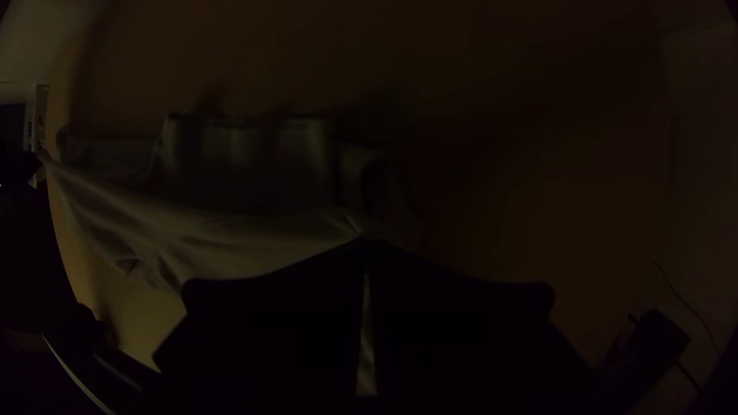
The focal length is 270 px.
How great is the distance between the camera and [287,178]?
0.15m

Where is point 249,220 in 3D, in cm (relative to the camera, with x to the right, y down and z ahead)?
(-7.4, 2.9, 15.2)

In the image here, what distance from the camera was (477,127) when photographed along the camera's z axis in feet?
0.54

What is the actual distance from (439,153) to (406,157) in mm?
22

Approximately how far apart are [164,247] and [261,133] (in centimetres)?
13.2

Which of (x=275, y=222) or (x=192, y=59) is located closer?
(x=275, y=222)

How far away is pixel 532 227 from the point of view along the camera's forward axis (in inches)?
6.66

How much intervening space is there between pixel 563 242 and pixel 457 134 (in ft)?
0.43

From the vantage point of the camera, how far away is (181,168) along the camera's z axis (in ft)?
0.51

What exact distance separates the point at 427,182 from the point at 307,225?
82 mm

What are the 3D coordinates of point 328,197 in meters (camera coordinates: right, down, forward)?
(-0.022, 0.012, 0.149)

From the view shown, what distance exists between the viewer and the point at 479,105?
0.16 m

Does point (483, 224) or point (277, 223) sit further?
point (483, 224)

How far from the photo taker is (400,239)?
164 millimetres

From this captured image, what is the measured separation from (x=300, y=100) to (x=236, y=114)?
48 mm

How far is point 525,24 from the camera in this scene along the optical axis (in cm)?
14.7

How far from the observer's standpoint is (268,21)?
169 mm

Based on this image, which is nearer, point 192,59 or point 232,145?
point 232,145

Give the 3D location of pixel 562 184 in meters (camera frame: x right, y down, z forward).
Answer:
(0.148, 0.007, 0.162)

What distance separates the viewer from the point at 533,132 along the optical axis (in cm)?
16.0

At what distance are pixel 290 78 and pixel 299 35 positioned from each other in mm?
33
